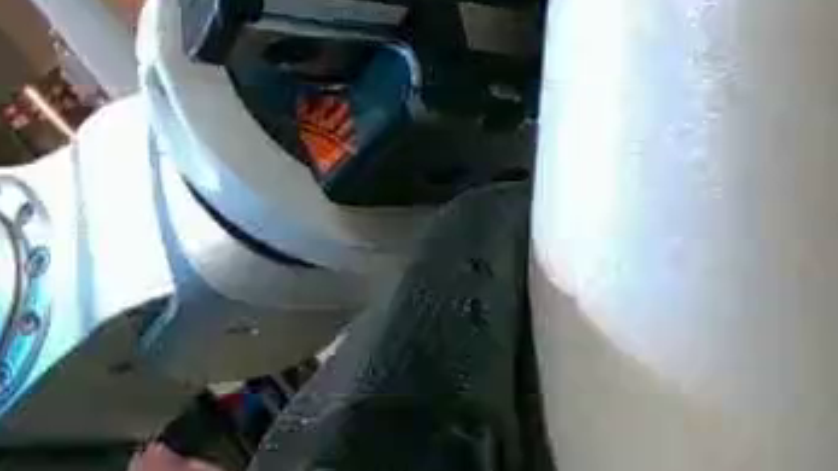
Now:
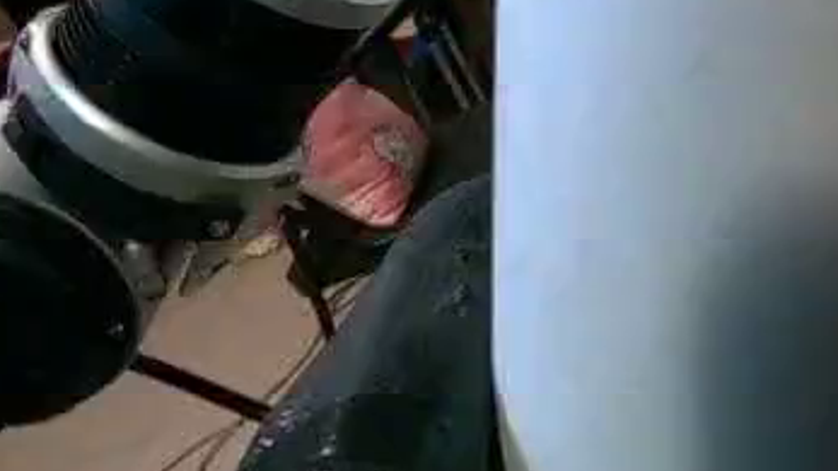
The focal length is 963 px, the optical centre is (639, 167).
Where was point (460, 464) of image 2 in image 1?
on the gripper
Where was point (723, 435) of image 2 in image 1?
out of view
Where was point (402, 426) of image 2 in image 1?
on the gripper
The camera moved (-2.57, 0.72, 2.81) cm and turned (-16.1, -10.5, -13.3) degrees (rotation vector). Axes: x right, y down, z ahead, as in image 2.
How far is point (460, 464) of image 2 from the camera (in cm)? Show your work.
In image 1: it moves with the camera, so can't triangulate
Estimated depth: about 6.7 cm
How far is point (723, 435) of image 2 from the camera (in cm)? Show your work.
In image 1: out of view, so can't triangulate
Estimated depth: about 6.1 cm
